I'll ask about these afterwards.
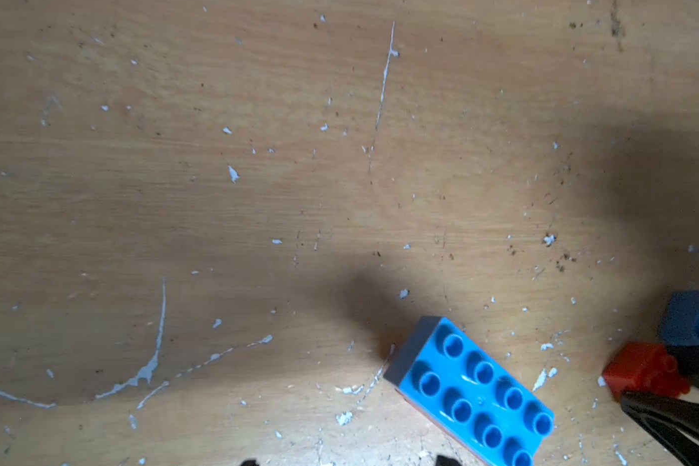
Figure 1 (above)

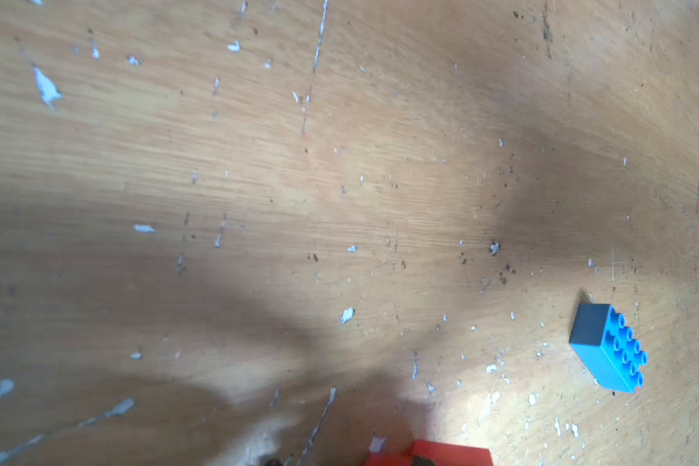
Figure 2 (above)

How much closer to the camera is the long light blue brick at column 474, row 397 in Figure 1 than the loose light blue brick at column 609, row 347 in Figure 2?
7.1 cm.
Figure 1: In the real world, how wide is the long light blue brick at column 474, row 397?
About 3.7 cm.
